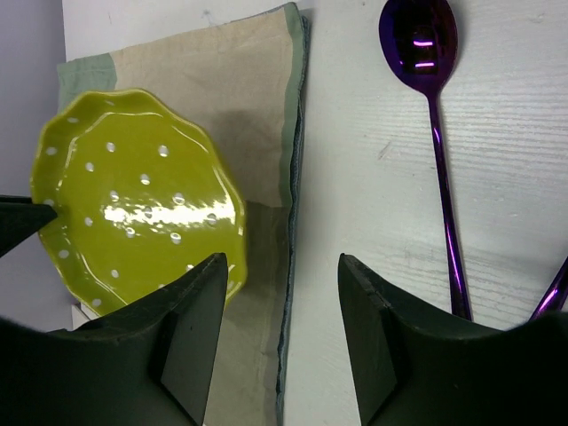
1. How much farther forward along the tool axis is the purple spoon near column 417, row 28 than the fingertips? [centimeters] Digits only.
10.7
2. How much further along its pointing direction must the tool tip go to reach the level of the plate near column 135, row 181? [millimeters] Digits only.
105
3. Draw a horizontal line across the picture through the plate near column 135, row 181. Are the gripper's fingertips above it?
no
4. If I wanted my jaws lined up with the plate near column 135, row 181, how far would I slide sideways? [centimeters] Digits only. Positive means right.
-11.0
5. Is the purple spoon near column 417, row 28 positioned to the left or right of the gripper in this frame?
right
